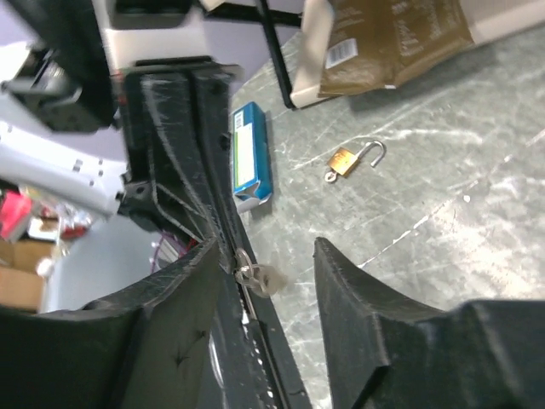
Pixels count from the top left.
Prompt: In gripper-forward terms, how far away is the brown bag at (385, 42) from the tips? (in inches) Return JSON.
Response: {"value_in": 14.6}

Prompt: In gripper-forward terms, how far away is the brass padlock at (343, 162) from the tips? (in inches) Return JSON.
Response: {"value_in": 9.8}

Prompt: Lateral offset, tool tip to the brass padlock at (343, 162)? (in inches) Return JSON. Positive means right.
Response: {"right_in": 3.5}

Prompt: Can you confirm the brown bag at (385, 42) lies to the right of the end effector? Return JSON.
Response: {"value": true}

